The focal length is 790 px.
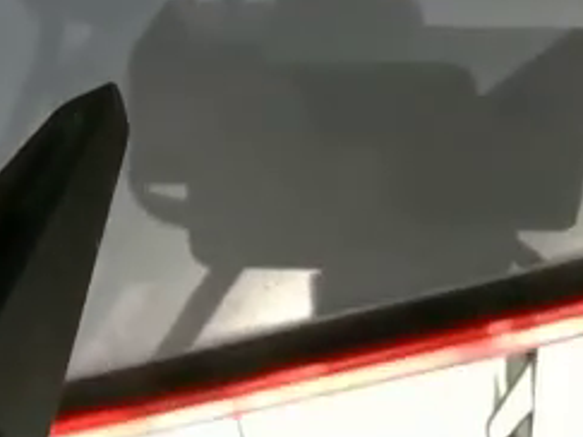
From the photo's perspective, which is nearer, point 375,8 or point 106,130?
point 106,130

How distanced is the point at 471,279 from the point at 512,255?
0.010 meters

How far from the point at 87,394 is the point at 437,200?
0.302ft

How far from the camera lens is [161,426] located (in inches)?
7.33

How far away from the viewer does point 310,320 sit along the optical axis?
0.592ft

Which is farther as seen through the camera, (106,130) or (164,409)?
(164,409)

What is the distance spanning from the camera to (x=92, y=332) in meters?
0.189

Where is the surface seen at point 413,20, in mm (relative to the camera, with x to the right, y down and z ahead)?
(27, -43, 165)

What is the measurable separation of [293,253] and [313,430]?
5.1 cm

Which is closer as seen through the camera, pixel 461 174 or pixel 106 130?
pixel 106 130

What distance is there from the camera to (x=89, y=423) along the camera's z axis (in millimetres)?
189

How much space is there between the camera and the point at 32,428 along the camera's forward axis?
10.0 cm

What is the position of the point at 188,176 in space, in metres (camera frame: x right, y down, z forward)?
(-0.022, -0.009, 0.177)

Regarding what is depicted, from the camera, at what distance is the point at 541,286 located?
0.171 m

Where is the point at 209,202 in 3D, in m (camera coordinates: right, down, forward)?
(-0.017, -0.004, 0.177)

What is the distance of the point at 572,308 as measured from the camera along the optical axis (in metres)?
0.171

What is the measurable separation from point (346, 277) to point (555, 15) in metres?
0.073

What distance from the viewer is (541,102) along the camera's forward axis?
16.5cm

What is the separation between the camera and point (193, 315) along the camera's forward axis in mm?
183

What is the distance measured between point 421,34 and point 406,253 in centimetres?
4.8
